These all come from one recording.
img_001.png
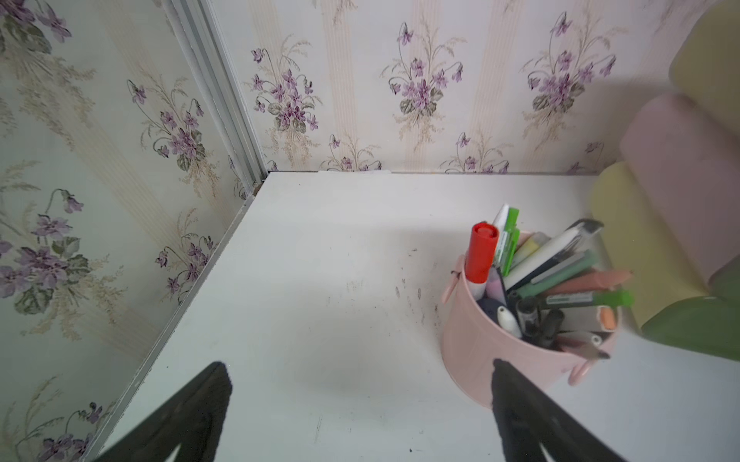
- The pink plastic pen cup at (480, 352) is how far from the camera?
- 18.4 centimetres
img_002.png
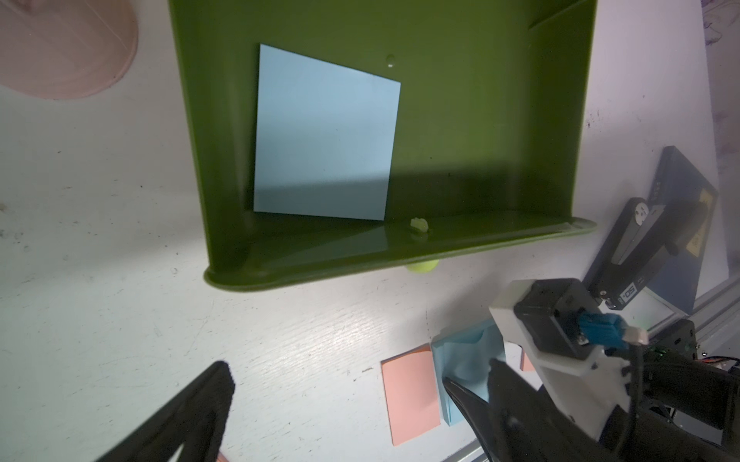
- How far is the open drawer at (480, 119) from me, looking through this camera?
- 16.7 centimetres
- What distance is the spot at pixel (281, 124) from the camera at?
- 13.1 centimetres
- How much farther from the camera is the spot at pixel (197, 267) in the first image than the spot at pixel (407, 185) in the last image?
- 23.2 centimetres
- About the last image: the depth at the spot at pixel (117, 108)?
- 17.2 centimetres
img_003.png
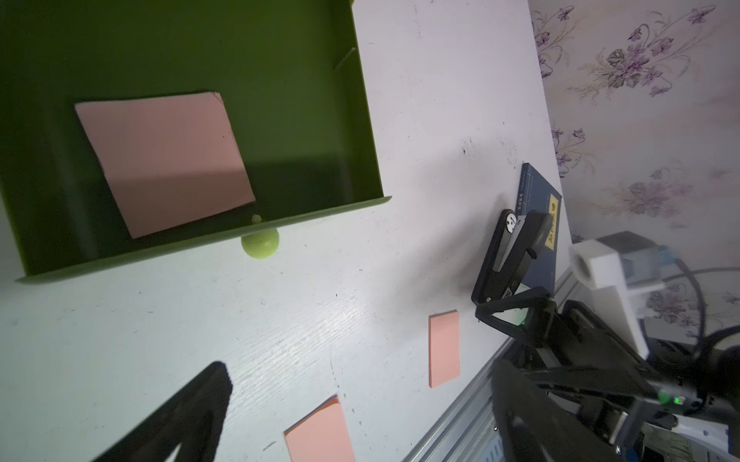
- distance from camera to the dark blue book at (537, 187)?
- 44.4 centimetres
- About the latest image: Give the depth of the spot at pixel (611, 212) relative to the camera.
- 54.9 centimetres
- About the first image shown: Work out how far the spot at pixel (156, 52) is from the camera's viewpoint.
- 32.0 centimetres
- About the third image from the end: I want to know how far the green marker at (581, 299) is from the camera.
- 16.5 centimetres
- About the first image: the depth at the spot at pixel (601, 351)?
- 14.4 centimetres
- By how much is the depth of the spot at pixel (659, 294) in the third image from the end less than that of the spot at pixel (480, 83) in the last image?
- 15.4 centimetres
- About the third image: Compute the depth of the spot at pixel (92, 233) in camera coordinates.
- 15.2 centimetres
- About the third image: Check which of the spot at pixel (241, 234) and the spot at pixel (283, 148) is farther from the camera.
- the spot at pixel (283, 148)
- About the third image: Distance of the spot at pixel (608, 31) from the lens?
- 46.5 centimetres
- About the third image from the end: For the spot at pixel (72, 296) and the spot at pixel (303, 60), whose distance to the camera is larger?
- the spot at pixel (303, 60)
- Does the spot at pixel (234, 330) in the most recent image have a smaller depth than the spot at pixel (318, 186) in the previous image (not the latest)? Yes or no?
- no
